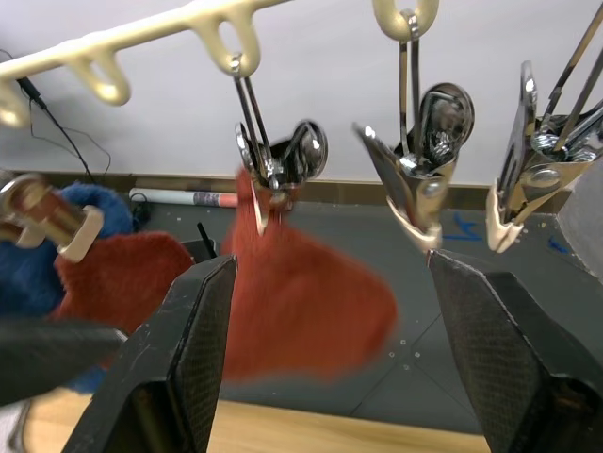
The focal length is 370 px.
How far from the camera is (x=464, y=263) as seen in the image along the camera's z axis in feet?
0.299

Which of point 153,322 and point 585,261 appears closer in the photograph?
point 153,322

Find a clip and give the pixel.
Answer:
[273, 171]

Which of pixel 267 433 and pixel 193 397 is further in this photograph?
pixel 267 433

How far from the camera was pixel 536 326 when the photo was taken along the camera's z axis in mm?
66

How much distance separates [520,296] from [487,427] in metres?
0.029

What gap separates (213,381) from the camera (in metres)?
0.077

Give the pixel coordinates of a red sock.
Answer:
(301, 293)

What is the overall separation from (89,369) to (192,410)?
0.065 meters

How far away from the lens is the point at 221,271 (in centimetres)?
8.9

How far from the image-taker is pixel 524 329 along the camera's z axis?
0.213 ft

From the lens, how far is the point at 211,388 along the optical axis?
0.249 ft

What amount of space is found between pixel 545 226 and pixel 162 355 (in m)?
1.106

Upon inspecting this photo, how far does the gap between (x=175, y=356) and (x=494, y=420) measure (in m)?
0.064

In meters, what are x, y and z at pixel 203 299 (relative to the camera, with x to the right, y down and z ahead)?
(-0.020, 0.015, 0.076)

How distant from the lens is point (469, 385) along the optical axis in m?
0.085

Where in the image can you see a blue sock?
(38,256)

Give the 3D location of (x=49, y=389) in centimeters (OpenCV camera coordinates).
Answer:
(-7.5, 4.8, 10.8)

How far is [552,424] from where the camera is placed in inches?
2.38

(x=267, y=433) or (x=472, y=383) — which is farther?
(x=267, y=433)
